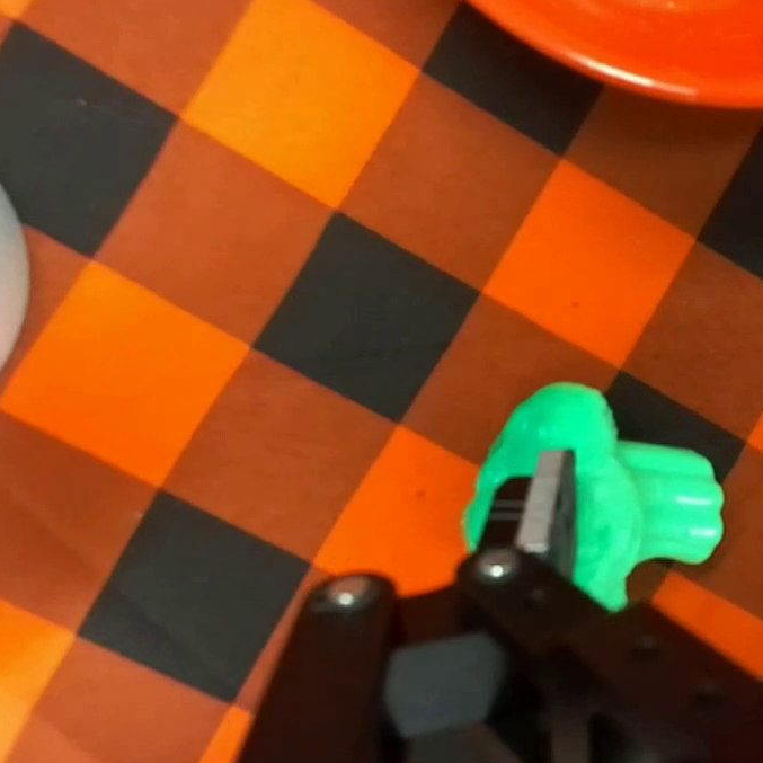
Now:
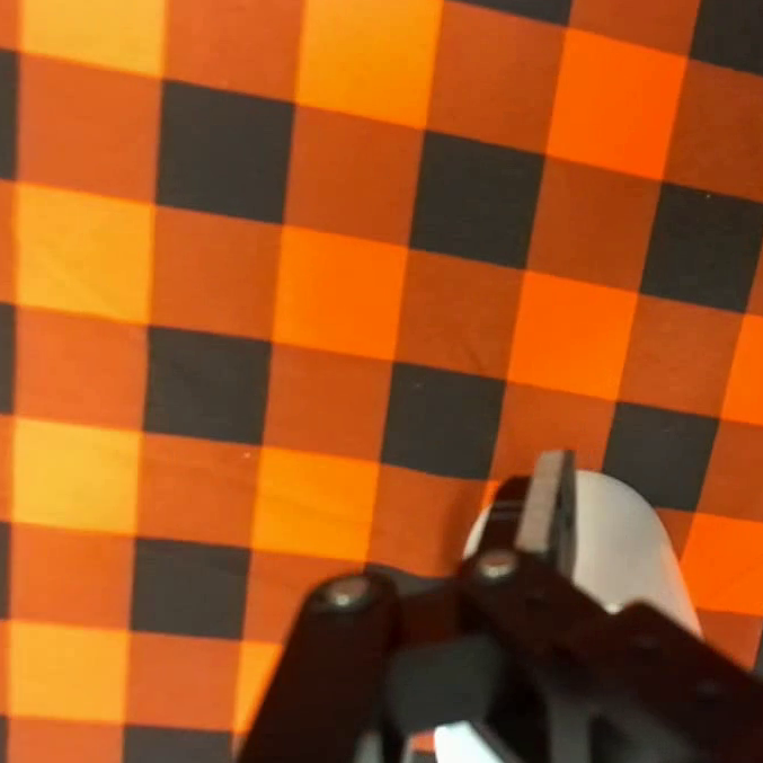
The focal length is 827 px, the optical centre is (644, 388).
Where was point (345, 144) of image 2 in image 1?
out of view
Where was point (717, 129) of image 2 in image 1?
out of view
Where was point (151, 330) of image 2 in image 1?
out of view
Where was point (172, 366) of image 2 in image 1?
out of view
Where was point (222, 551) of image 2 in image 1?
out of view
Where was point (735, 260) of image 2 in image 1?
out of view
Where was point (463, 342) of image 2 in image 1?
out of view
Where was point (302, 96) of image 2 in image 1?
out of view
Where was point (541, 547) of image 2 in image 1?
on the gripper
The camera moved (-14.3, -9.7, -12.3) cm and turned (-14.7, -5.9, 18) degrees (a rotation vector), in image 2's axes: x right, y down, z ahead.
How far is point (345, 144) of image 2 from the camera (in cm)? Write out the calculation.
In image 1: out of view, so can't triangulate
Depth by eye ≈ 28.0 cm
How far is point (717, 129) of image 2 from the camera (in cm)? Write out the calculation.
In image 1: out of view, so can't triangulate
Depth by eye ≈ 29.0 cm
